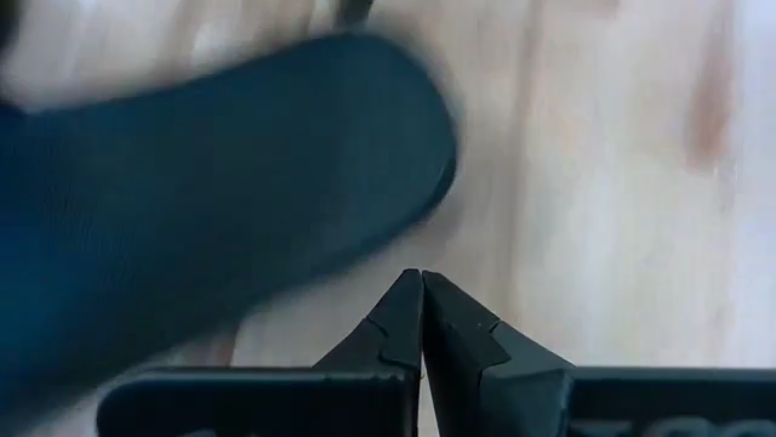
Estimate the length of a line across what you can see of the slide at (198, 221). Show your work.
Real size ≈ 9.1 cm
Edges: (136, 98), (244, 312)
Size in the image = √((244 - 136)² + (312 - 98)²) = 240 px
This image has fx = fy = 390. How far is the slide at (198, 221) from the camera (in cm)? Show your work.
Depth = focal length · real size / size in the image = 390 · 9.1 / 240 = 14.8 cm
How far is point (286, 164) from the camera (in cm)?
14.6
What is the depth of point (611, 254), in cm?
15.3
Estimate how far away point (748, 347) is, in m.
0.149
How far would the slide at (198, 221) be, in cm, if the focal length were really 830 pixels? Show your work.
Depth = focal length · real size / size in the image = 830 · 9.1 / 240 = 31.5 cm
